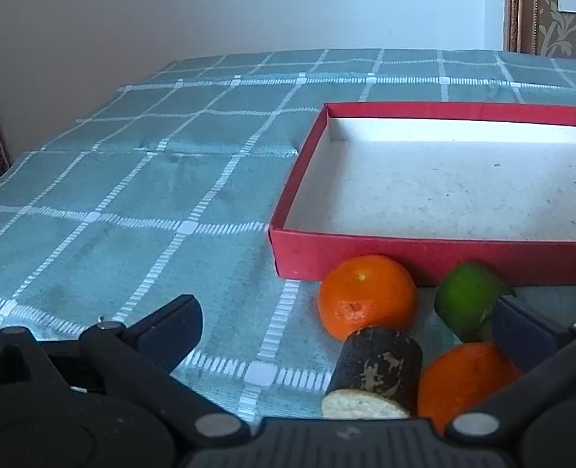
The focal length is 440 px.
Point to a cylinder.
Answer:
[380, 370]

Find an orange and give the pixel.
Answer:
[367,298]

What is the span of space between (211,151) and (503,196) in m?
0.248

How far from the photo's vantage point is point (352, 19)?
0.813m

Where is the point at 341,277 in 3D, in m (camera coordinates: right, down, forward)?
(0.023, 0.019, 0.191)

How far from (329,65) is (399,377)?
518 millimetres

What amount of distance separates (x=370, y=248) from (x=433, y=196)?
10.0 cm

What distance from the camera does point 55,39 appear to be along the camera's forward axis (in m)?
0.825

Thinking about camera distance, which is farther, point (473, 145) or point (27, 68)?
point (27, 68)

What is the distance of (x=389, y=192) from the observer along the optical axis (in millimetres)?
294

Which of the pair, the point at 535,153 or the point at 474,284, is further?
the point at 535,153

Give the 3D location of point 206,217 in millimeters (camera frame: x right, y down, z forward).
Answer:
(-57, -11, 302)

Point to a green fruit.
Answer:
[469,300]

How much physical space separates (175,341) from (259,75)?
497mm

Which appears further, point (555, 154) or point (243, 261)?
point (555, 154)

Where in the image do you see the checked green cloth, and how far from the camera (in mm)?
(82,208), 333 mm

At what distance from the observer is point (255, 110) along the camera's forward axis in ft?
1.518

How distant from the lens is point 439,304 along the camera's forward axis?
186mm

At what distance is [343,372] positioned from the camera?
0.500ft

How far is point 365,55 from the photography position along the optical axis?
1.998ft

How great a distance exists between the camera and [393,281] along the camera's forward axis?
0.611 ft
